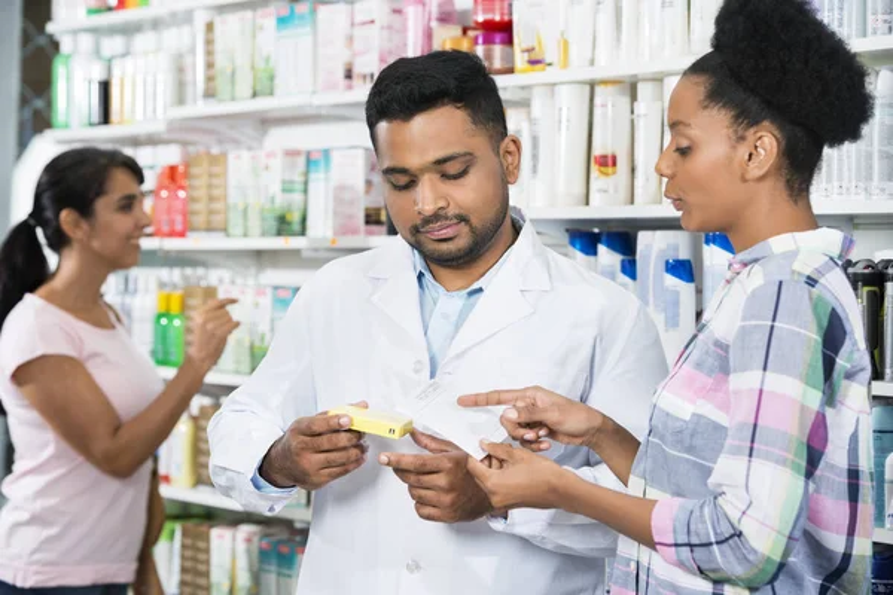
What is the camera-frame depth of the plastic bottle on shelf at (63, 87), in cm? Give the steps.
Opposite edges: (63, 36), (58, 128)
True size across the view ≈ 35.4 cm
Apparent size = √((63 − 58)² + (128 − 36)²) = 92 px
Focal length ≈ 1070 px
Depth = focal length × true size ÷ apparent size = 1070 × 35.4 ÷ 92 = 411.7 cm
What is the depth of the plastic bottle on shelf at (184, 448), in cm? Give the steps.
Opposite edges: (186, 410), (188, 487)
True size across the view ≈ 26.6 cm
Apparent size = √((188 − 186)² + (487 − 410)²) = 77 px
Depth = focal length × true size ÷ apparent size = 1070 × 26.6 ÷ 77 = 369.6 cm
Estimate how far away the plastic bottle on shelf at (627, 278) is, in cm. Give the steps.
Opposite edges: (633, 257), (633, 293)
True size across the view ≈ 8.9 cm
Apparent size = 293 − 257 = 36 px
Depth = focal length × true size ÷ apparent size = 1070 × 8.9 ÷ 36 = 264.5 cm
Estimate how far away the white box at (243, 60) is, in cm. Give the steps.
Opposite edges: (244, 11), (243, 99)
True size across the view ≈ 29.3 cm
Apparent size = √((244 − 243)² + (99 − 11)²) = 88 px
Depth = focal length × true size ÷ apparent size = 1070 × 29.3 ÷ 88 = 356.3 cm
